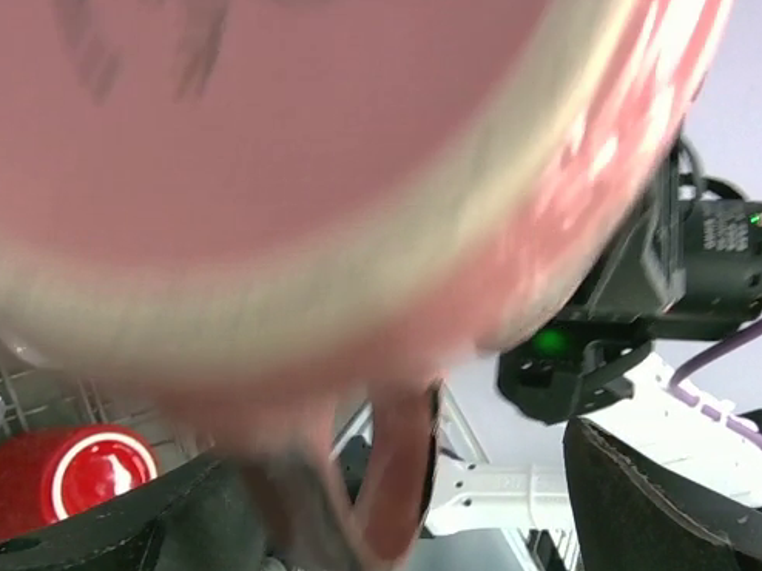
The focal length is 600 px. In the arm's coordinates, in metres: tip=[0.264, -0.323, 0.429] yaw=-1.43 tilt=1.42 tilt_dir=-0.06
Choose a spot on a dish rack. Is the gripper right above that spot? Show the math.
Dish rack: pixel (43, 398)
Where the gripper would land: left of the image
Offset right in the image ≈ 0.050 m
Offset up in the image ≈ 0.121 m
Image right, in the arm's axes = (cos(yaw), sin(yaw)) = (cos(-1.43), sin(-1.43)) = (0.140, -0.990)
Image up, in the arm's axes = (-sin(yaw), cos(yaw)) = (0.990, 0.140)
Move = offset right * image right + offset up * image up = 0.050 * (0.140, -0.990) + 0.121 * (0.990, 0.140) = (0.127, -0.033) m
Goal = tip + move = (0.264, -0.323) + (0.127, -0.033) = (0.391, -0.356) m
Distance to move = sqrt(0.127^2 + (-0.033)^2) = 0.131 m
Lined up (within 0.02 m)? 0.131 >= 0.02, so no
